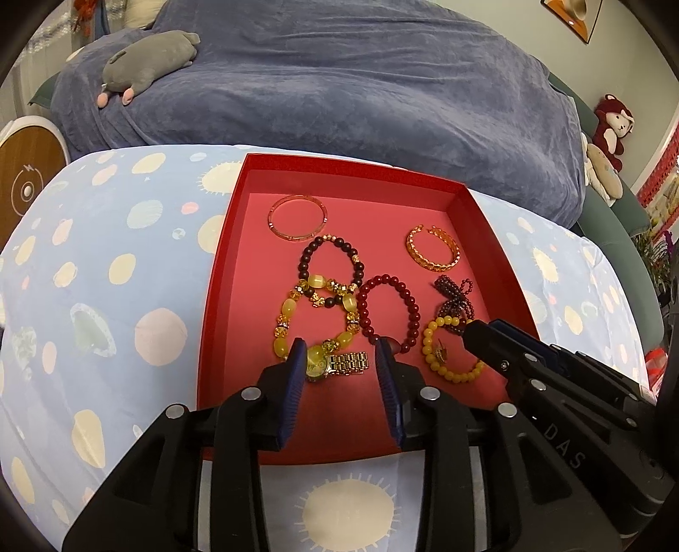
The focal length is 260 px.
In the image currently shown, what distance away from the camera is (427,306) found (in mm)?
219

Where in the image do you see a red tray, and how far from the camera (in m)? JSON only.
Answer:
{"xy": [340, 164], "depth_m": 0.238}

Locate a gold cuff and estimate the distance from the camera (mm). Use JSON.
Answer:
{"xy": [423, 260], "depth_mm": 240}

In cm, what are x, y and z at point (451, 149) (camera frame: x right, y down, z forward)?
(34.1, -38.7, 68.1)

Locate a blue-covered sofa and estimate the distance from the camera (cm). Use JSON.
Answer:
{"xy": [340, 85], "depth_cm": 64.5}

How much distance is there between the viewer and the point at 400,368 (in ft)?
0.309

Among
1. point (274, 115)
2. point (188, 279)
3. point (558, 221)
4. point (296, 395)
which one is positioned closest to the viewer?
point (296, 395)

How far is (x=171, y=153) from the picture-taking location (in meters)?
0.280

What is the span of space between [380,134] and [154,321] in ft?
2.306

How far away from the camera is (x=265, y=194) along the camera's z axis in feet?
0.833

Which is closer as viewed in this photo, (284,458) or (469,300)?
(284,458)

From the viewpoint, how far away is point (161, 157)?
273mm

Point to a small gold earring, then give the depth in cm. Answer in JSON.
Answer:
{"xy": [441, 353], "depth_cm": 19.4}

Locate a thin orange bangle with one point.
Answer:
(297, 218)

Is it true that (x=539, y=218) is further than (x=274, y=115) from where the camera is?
No

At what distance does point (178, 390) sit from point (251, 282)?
0.101m

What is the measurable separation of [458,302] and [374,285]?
7.9 cm

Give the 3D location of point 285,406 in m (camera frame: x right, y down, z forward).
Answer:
(-0.018, 0.042, 0.075)

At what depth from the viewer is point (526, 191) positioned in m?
0.756

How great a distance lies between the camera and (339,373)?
0.549ft

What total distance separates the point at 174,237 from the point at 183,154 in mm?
160

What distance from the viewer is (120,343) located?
14.4 centimetres

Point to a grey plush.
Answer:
(149, 60)
